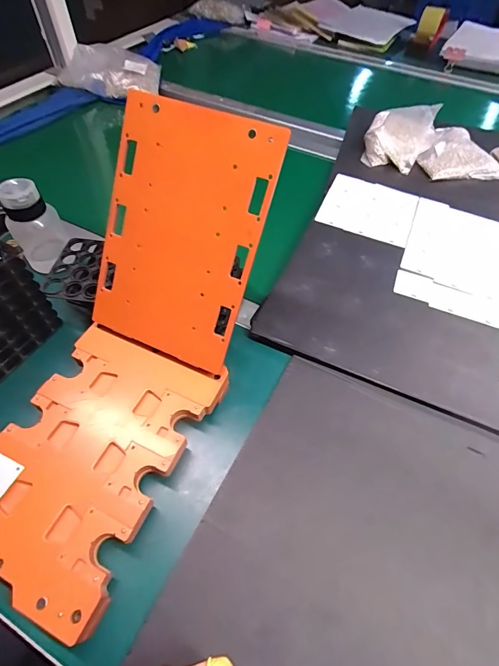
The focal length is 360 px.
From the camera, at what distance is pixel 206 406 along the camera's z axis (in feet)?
1.19

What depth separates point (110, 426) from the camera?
348 mm

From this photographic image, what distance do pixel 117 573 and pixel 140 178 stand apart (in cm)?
36.0

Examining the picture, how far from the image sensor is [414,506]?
334 mm

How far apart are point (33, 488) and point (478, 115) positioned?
4.444 ft

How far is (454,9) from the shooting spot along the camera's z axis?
180.3cm

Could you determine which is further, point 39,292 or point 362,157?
point 362,157

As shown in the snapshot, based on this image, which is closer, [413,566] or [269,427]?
[413,566]

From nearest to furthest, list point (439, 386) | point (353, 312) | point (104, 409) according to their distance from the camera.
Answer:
point (104, 409)
point (439, 386)
point (353, 312)

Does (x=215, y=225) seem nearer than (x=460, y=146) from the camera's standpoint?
Yes

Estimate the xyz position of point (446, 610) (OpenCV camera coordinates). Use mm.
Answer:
(162, 228, 291)

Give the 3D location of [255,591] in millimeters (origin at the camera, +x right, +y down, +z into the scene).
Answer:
(5, 215, 296)

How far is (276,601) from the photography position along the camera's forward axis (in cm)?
29.2

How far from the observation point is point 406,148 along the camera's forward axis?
66.1 cm

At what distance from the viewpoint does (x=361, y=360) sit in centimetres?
42.0

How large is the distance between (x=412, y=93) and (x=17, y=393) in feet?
4.15

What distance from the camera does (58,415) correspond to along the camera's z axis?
0.35 metres

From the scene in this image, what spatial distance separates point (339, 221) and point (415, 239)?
0.12 metres

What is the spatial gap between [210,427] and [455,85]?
3.861 feet

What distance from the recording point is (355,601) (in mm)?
292

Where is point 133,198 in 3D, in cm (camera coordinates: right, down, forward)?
(-11.4, -13.3, 35.1)

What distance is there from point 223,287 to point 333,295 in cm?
18.7

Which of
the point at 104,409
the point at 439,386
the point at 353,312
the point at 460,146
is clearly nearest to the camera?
the point at 104,409
